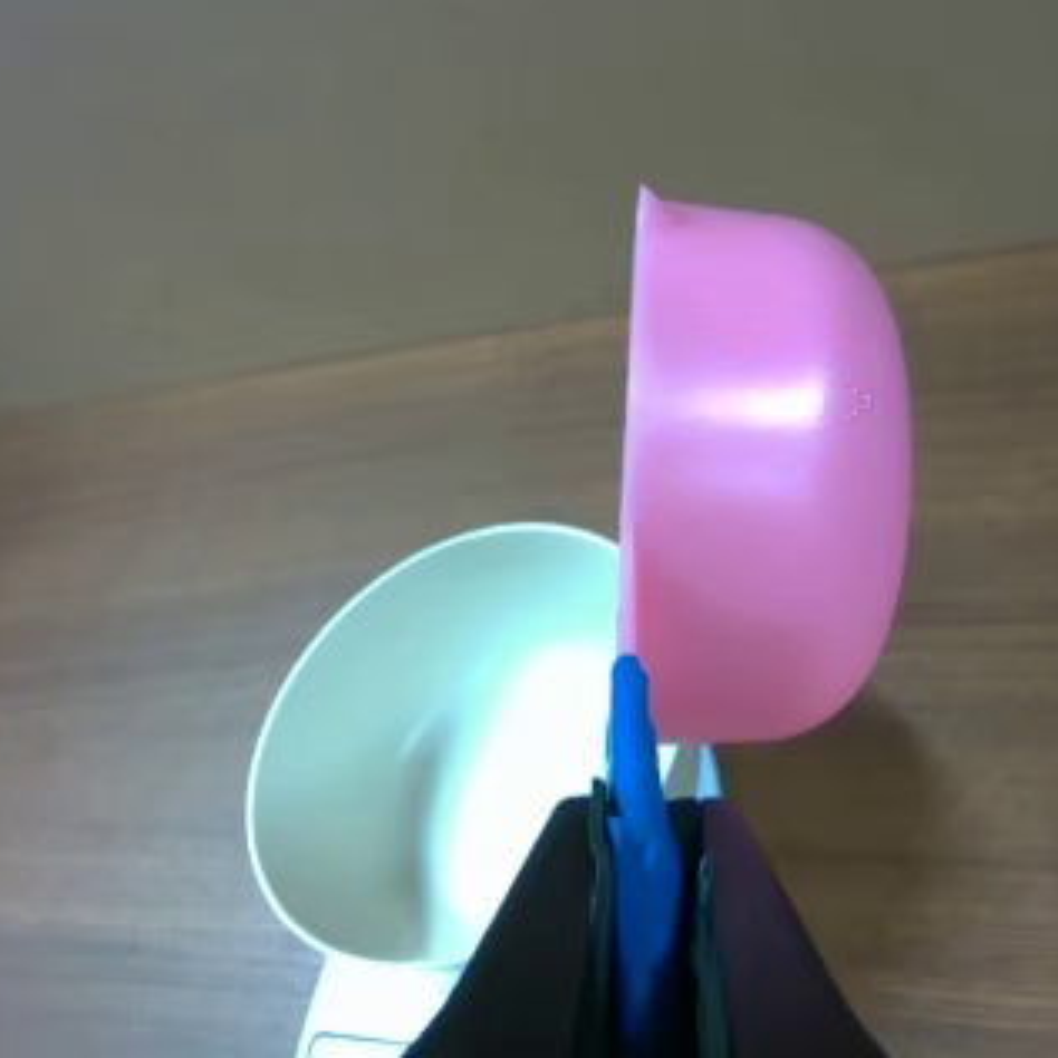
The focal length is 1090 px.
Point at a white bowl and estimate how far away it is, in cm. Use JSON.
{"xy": [430, 744], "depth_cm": 44.3}
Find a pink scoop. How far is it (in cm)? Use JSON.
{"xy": [765, 510], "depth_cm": 11.1}
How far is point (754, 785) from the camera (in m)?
0.43
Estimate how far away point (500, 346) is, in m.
0.68
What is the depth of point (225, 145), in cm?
61.4
